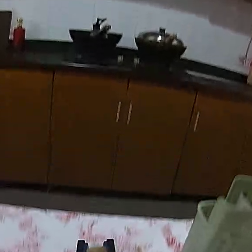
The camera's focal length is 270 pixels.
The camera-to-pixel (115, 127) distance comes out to 1.46 meters.
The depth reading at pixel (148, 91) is 1.42 meters.
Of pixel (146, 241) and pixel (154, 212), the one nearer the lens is pixel (146, 241).
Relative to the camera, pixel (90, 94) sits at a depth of 1.38 meters.
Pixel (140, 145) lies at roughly 1.51 meters from the camera.
